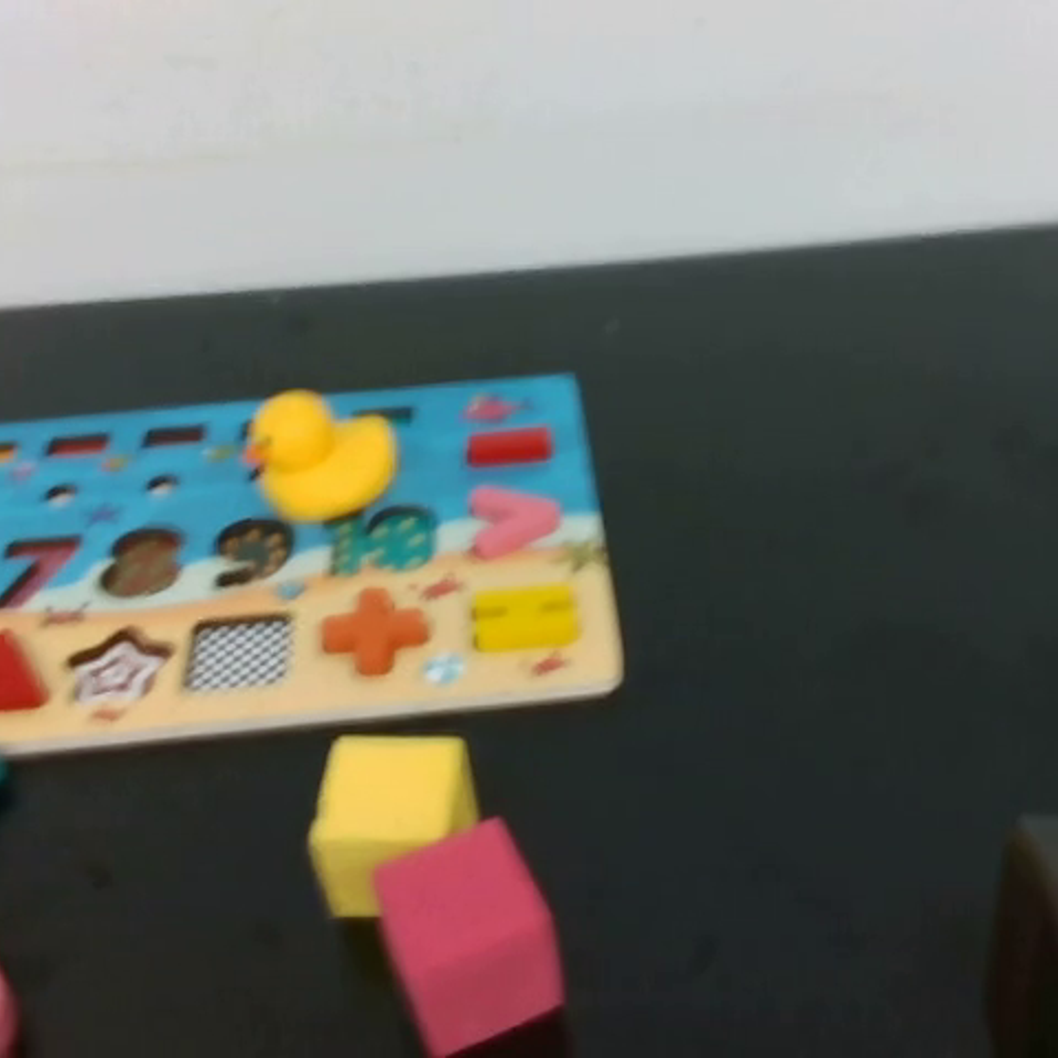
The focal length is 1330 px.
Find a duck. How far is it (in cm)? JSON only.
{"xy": [327, 468], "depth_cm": 41.2}
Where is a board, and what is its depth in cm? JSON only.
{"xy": [168, 611], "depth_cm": 40.3}
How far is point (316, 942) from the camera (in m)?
0.317
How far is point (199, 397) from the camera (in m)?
0.490
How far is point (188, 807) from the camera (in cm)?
35.1
